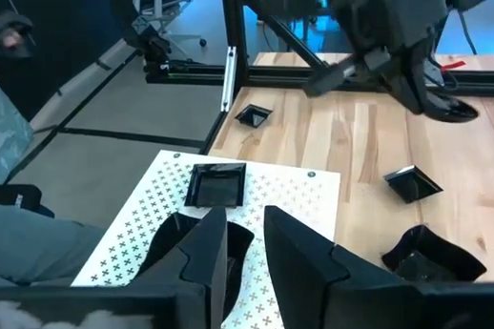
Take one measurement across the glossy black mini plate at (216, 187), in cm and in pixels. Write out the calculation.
Physical size ≈ 6.2 cm
Edges: (189, 185), (244, 185)
Apparent size = 244 - 189 = 55 px
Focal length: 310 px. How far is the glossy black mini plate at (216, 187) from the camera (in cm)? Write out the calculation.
Distance from the camera = focal length × physical size / apparent size = 310 × 6.2 / 55 = 34.9 cm
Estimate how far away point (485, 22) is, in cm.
258.2
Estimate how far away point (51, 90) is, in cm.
277.1
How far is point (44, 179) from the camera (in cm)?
205.0
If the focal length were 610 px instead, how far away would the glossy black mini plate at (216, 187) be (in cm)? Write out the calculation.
Distance from the camera = focal length × physical size / apparent size = 610 × 6.2 / 55 = 68.8 cm
